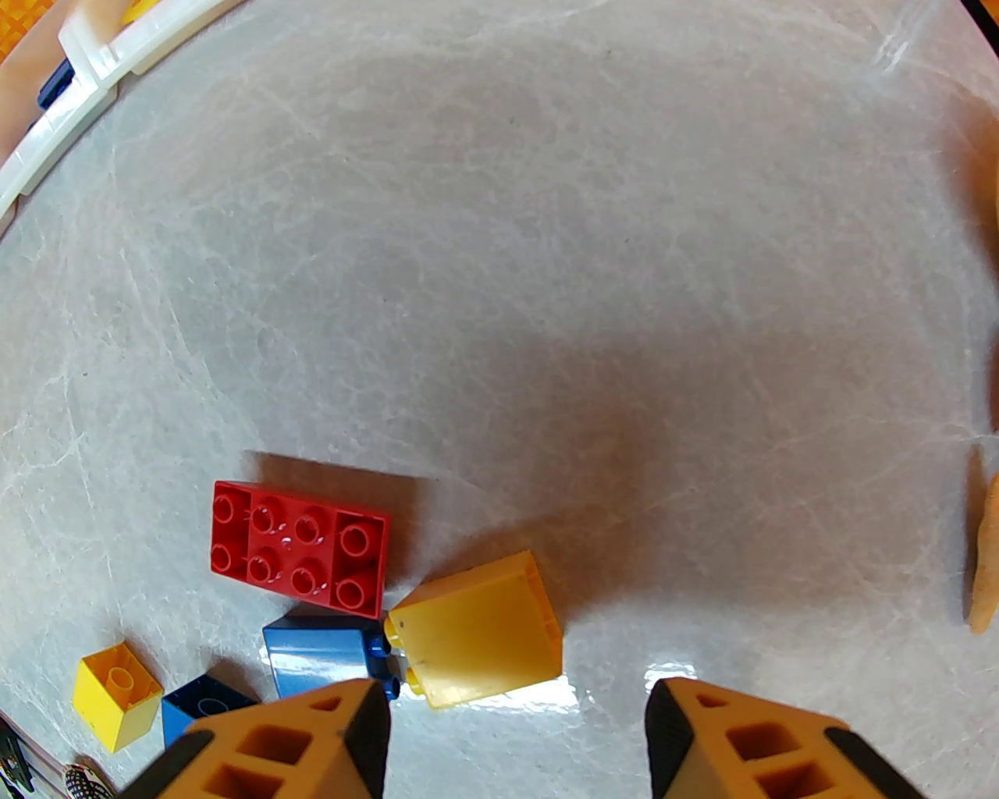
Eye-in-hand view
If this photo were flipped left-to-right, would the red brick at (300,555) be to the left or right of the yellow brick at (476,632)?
right
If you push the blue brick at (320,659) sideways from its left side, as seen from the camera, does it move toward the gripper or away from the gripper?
toward the gripper
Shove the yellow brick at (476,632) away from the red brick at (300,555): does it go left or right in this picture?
right
